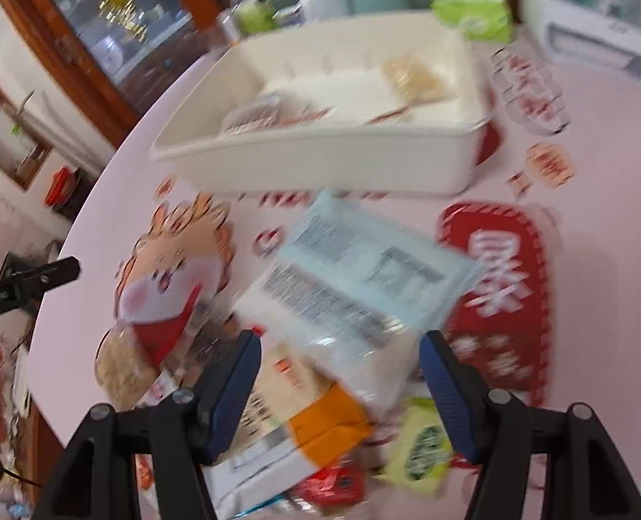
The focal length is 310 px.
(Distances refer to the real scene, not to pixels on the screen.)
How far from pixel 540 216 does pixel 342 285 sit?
0.180 m

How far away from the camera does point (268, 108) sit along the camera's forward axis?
309mm

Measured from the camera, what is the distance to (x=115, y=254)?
356 mm

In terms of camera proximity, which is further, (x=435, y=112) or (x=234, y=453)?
(x=435, y=112)

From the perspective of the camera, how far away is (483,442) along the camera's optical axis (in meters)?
0.059

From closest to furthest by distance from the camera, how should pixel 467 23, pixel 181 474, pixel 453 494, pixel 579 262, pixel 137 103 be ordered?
pixel 181 474
pixel 453 494
pixel 579 262
pixel 467 23
pixel 137 103

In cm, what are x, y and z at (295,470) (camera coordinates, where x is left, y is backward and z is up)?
(1.7, -14.9, -12.5)

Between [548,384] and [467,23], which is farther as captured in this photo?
[467,23]

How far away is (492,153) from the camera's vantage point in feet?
0.820

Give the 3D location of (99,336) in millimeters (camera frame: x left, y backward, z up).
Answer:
(278, -300, -95)

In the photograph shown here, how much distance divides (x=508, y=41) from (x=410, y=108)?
0.272 meters

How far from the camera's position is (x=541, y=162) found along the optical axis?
0.230 m

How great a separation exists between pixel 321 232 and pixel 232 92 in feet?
0.932

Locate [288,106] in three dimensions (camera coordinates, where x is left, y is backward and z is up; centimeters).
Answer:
(3.8, -31.2, 17.2)

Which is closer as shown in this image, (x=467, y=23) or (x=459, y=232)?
(x=459, y=232)

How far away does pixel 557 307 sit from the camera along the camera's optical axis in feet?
0.574

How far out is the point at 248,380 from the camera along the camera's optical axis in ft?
0.331

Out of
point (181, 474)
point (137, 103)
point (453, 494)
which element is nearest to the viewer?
point (181, 474)

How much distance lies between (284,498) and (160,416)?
163 millimetres

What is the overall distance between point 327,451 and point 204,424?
113 millimetres

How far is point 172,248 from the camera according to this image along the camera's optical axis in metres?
0.318

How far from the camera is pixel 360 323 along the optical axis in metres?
0.188

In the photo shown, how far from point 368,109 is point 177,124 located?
222mm
